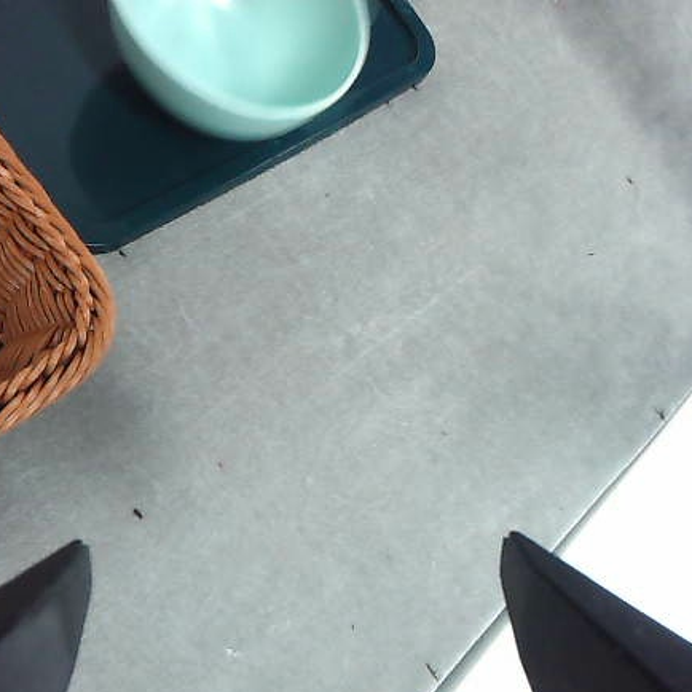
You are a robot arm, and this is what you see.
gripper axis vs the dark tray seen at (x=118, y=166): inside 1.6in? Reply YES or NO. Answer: NO.
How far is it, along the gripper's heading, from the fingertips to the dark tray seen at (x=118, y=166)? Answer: Approx. 0.259m.
